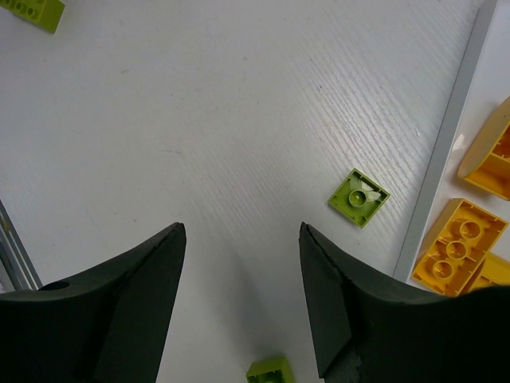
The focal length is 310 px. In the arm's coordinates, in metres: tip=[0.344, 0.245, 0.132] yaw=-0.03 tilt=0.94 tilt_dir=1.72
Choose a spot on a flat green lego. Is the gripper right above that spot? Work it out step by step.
Flat green lego: at (358, 197)
Spot straight below the gripper: (280, 221)
Gap right in the picture: about 0.060 m
Gap up in the picture: about 0.019 m
Picture right, in the arm's axes = (cos(yaw), sin(yaw)) = (cos(-0.03), sin(-0.03)) = (1.000, -0.030)
Picture up, in the arm's axes = (-sin(yaw), cos(yaw)) = (0.030, 1.000)
Move = gap right * picture right + gap up * picture up = 0.060 * (1.000, -0.030) + 0.019 * (0.030, 1.000) = (0.061, 0.017) m
Target = tip + move = (0.344, 0.245) + (0.061, 0.017) = (0.405, 0.262) m
Distance to move = sqrt(0.061^2 + 0.017^2) = 0.063 m
Lined up (within 0.02 m)? 0.063 >= 0.02, so no
